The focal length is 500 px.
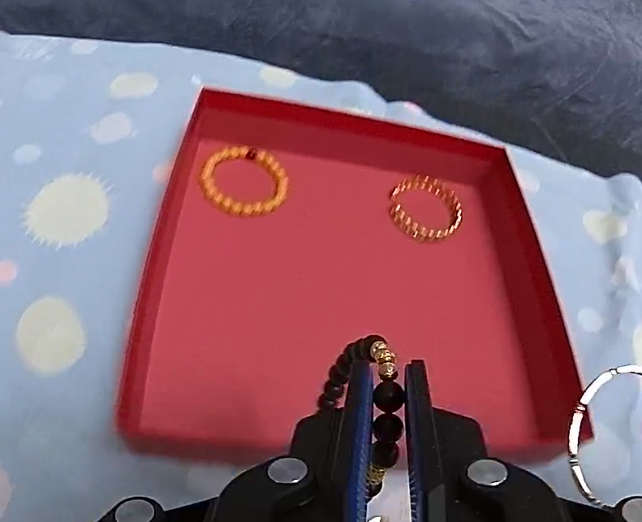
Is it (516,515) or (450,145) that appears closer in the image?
(516,515)

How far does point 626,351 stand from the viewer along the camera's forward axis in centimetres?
32.2

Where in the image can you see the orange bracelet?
(245, 183)

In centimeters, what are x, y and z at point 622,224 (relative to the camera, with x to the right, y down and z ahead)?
(28.2, -3.3, 40.7)

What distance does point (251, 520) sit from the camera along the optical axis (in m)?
0.067

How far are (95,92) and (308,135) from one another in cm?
19.4

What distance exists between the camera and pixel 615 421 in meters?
0.289

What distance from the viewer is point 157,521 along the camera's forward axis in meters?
0.066

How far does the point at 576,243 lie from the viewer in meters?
0.397

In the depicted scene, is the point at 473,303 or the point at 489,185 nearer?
the point at 473,303

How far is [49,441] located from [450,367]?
23.7 cm

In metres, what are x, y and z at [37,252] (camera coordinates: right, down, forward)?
(-0.183, -0.004, 0.284)

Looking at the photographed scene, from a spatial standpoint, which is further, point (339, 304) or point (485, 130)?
point (485, 130)

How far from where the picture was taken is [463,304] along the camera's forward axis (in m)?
0.331

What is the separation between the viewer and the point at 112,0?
2.363ft

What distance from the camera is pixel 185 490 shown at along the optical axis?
0.224 meters

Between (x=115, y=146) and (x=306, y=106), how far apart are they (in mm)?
147

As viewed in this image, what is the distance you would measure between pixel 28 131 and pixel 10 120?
0.089 ft
